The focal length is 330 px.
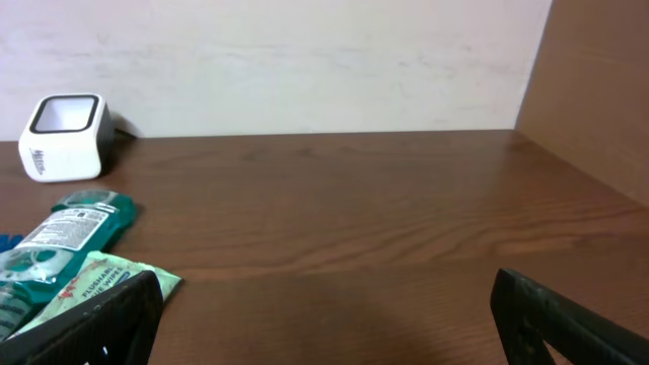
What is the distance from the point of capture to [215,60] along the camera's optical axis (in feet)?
1.698

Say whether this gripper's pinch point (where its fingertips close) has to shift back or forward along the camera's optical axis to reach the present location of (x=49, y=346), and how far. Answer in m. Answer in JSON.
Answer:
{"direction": "back", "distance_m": 0.035}

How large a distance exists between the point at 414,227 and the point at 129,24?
0.491 metres

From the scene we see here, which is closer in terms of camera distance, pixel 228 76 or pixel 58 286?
pixel 58 286

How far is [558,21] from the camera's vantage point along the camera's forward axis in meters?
0.556

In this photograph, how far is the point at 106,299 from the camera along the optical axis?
7.5 cm

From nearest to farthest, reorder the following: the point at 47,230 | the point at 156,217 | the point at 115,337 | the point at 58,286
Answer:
the point at 115,337 → the point at 58,286 → the point at 47,230 → the point at 156,217

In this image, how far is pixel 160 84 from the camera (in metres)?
0.524

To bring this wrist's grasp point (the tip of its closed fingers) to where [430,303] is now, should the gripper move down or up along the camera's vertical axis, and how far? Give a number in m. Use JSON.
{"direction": "down", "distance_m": 0.077}

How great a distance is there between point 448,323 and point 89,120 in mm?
495

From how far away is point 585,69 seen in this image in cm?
52.2

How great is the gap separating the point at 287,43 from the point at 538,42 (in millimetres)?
452

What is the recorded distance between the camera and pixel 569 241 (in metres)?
0.386

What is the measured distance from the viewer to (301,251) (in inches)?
13.76

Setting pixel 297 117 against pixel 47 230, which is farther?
pixel 297 117

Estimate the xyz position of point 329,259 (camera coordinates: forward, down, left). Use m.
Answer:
(0.343, 0.081, -0.008)

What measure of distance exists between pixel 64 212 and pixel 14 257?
0.207 feet

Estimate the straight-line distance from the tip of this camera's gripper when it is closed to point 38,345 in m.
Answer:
0.063

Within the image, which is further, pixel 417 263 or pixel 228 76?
pixel 228 76

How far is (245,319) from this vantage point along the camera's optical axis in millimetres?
276

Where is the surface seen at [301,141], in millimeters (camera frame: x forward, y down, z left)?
(589, -71, 35)

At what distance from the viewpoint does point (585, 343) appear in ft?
0.207

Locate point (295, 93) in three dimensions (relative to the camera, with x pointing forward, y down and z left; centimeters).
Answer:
(56.5, -15.0, 4.5)

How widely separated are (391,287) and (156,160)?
0.395 meters

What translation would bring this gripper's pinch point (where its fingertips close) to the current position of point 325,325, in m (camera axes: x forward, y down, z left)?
(0.180, 0.087, -0.003)

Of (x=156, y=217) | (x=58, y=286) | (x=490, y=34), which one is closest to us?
(x=58, y=286)

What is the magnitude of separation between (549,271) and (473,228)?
8.7 centimetres
